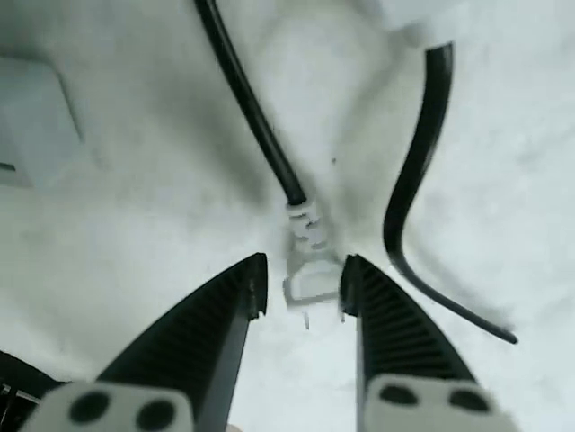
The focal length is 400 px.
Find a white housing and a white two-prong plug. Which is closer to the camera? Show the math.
White housing: at (31, 126), depth: about 10.0 cm
White two-prong plug: at (312, 271), depth: about 12.8 cm
Compare the depths: 10.0 < 12.8
Closer: white housing
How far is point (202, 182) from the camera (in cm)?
12.2
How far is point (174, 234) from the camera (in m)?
0.141
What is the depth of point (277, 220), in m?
0.128
